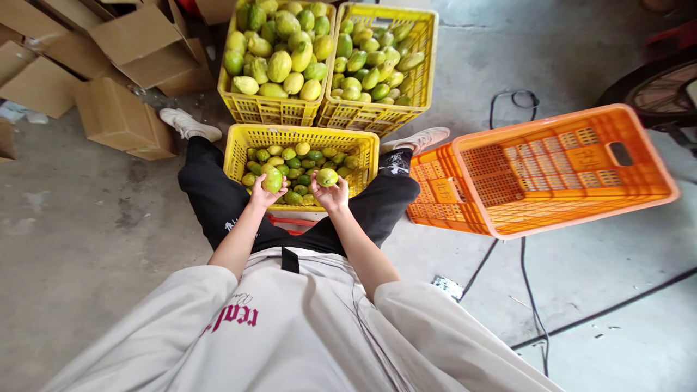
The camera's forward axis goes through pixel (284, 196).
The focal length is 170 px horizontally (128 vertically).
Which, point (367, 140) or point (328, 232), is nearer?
point (328, 232)

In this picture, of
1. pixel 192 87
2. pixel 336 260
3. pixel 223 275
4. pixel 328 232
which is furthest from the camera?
pixel 192 87

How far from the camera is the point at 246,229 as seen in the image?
0.380 metres

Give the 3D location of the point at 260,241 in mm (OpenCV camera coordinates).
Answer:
(-56, 136, 387)

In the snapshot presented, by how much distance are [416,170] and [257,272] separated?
28.76 inches

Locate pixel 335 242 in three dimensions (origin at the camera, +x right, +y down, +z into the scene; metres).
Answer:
(0.115, 0.136, 0.380)

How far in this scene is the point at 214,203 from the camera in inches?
16.90

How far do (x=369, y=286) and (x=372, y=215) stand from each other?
20.4 centimetres

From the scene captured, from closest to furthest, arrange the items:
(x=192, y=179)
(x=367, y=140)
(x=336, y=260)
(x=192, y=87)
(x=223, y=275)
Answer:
(x=223, y=275) < (x=336, y=260) < (x=192, y=179) < (x=367, y=140) < (x=192, y=87)

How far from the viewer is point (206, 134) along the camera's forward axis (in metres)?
0.703

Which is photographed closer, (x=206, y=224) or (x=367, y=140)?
(x=206, y=224)

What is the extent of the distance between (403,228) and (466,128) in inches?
28.55

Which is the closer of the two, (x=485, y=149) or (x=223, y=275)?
(x=223, y=275)

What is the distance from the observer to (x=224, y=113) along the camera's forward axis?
81.5 centimetres

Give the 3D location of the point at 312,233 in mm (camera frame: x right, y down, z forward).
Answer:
(68, 122, 419)

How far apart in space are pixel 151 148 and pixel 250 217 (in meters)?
0.627

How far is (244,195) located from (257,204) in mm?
62

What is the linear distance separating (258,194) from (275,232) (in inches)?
5.20

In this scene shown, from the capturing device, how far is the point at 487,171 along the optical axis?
0.828m

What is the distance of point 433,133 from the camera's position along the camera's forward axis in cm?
69.6

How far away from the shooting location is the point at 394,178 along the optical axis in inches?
19.61

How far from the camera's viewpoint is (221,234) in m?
0.417

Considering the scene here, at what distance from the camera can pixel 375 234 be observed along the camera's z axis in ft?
1.320
